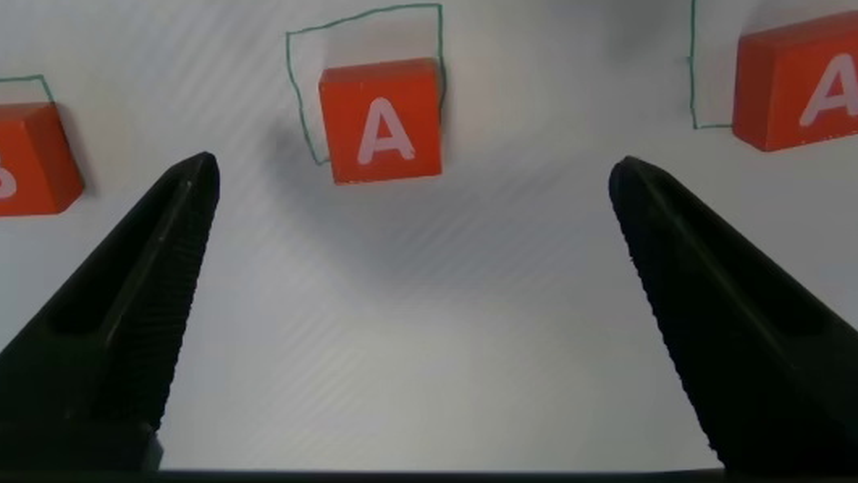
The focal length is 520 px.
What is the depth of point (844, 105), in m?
0.132
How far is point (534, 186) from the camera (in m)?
0.159
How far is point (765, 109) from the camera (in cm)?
13.6
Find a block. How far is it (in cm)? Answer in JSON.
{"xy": [380, 121], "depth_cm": 13.4}
